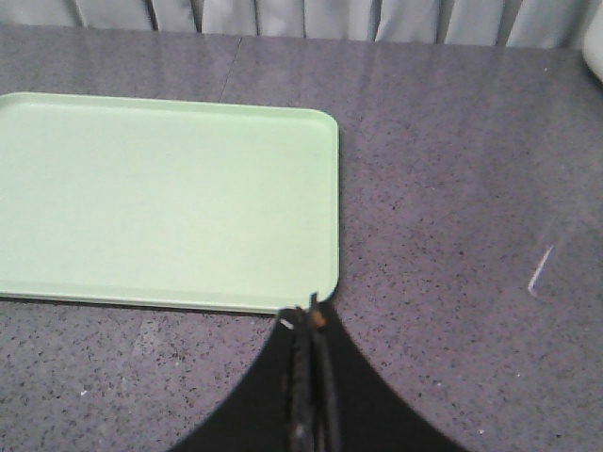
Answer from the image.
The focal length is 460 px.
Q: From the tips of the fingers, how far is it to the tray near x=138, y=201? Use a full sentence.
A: The straight-line distance between the gripper tips and the tray is 12.5in.
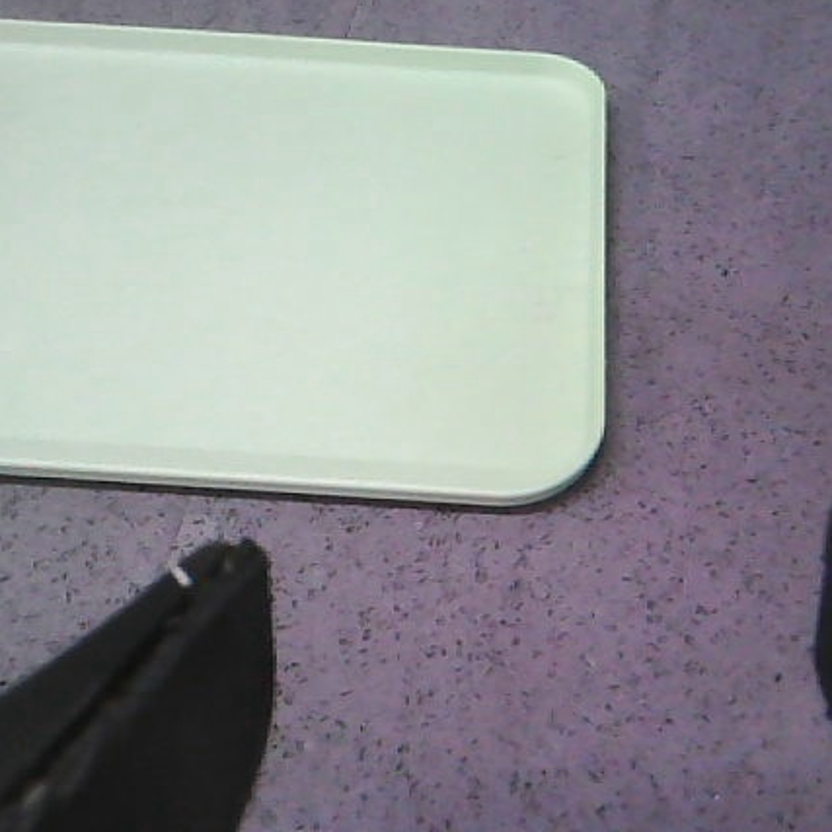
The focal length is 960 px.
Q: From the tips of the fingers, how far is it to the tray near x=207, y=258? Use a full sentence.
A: The straight-line distance between the gripper tips and the tray is 11.9in.
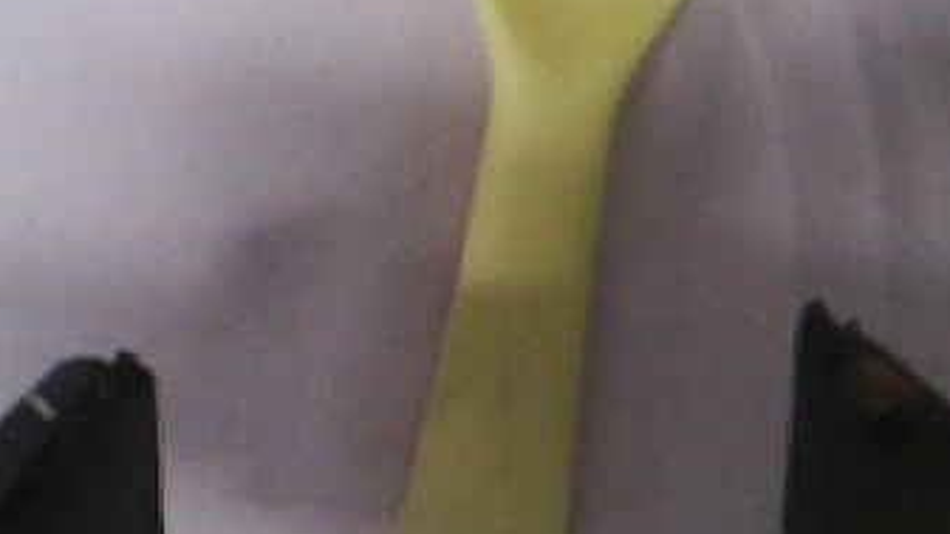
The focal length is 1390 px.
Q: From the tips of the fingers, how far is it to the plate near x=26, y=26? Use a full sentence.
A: The straight-line distance between the gripper tips and the plate near x=26, y=26 is 2.6in.
